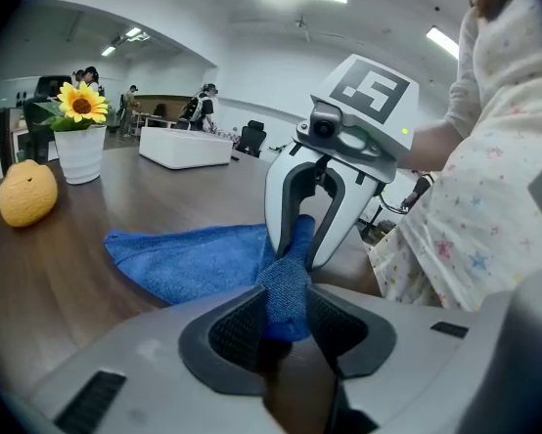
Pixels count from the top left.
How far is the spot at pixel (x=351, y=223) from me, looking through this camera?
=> It's 11.1 centimetres away.
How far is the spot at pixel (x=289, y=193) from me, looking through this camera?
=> It's 12.9 centimetres away.
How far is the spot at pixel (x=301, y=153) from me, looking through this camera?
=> It's 13.2 centimetres away.
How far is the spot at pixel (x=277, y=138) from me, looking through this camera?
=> It's 269.4 centimetres away.
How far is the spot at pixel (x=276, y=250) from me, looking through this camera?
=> It's 12.5 centimetres away.
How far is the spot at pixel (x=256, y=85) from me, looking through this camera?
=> It's 232.1 centimetres away.
